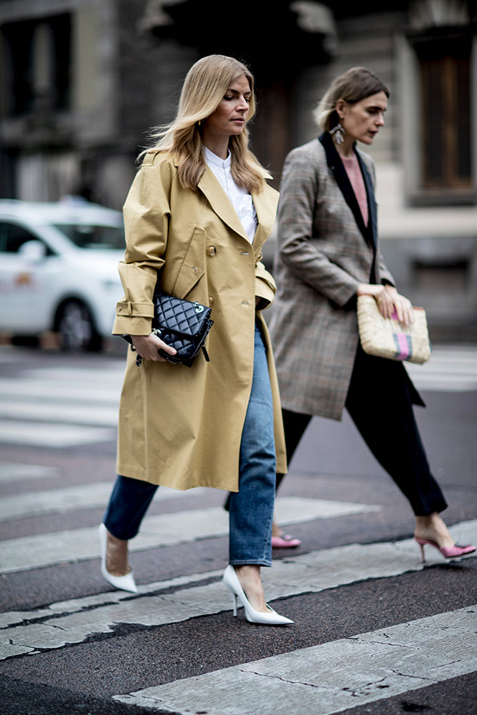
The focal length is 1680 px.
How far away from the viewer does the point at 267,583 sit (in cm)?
617

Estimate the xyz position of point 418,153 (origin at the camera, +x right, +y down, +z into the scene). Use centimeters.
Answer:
(295, -334, 2755)

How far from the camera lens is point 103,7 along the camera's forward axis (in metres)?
37.7

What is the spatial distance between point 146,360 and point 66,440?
21.4ft

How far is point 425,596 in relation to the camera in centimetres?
575

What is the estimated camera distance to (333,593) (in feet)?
19.3

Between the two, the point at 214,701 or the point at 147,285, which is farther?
the point at 147,285

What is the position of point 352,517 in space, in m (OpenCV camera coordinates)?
(0.55, 0.76, 8.05)

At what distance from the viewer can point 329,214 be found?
21.8 feet

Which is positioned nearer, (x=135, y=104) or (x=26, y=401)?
(x=26, y=401)

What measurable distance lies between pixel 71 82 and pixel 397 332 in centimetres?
3354

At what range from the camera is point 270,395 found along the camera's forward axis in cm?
571

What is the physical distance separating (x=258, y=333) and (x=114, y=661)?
1362 millimetres

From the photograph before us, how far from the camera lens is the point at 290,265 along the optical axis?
21.9 ft

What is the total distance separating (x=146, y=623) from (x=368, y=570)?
3.85ft

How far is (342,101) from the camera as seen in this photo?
22.0 feet

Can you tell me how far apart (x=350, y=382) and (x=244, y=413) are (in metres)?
1.27

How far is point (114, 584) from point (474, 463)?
428cm

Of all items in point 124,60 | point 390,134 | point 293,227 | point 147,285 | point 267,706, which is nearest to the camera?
point 267,706

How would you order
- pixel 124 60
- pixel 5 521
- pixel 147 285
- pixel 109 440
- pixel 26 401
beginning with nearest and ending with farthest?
pixel 147 285 → pixel 5 521 → pixel 109 440 → pixel 26 401 → pixel 124 60

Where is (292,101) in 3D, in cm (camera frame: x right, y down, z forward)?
(95, -454, 2990)

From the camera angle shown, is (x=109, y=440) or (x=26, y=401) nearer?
(x=109, y=440)

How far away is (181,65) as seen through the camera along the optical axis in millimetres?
31993
